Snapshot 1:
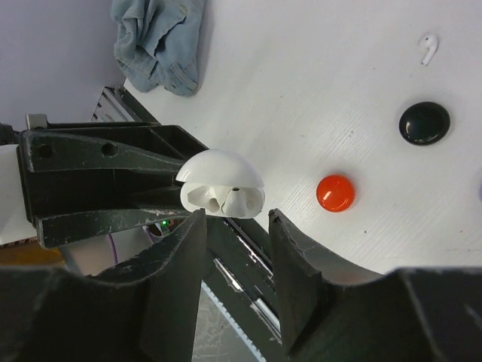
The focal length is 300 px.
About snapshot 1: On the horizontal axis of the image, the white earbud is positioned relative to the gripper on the right.
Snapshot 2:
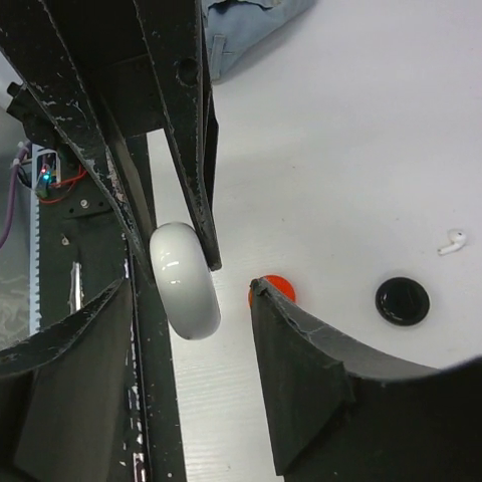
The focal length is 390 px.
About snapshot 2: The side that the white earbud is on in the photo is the right.
